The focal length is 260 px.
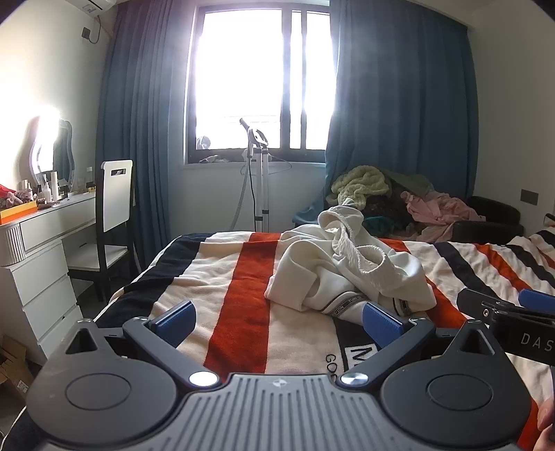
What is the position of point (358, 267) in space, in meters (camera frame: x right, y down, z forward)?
(0.139, 0.046, 0.447)

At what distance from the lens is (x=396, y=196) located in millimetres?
1499

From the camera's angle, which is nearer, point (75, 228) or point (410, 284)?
point (410, 284)

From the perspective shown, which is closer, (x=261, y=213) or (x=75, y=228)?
(x=75, y=228)

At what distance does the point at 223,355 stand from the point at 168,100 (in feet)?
6.20

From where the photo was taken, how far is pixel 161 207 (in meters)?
1.78

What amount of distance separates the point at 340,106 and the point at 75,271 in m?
2.00

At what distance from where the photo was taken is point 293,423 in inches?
1.79

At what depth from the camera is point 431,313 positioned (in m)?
0.45

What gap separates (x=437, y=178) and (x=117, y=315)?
7.102 ft

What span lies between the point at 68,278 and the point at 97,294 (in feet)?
2.32

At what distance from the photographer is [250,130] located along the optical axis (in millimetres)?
1501

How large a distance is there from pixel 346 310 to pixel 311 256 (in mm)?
129

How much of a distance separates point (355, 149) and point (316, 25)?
3.789 feet

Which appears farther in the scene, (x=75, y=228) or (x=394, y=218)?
(x=394, y=218)

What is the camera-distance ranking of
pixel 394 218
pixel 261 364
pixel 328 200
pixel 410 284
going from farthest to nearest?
1. pixel 328 200
2. pixel 394 218
3. pixel 410 284
4. pixel 261 364

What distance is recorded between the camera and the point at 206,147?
186.7 centimetres

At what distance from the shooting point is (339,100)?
1.58 m

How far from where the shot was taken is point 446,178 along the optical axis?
1.75 metres

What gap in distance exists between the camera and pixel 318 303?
17.80 inches

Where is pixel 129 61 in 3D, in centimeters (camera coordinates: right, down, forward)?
(-122.9, -146.0, 143.1)

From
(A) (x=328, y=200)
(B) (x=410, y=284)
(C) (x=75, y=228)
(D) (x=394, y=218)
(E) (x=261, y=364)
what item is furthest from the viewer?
(A) (x=328, y=200)

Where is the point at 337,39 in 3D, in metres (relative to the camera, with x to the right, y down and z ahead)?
(0.425, -1.517, 1.468)
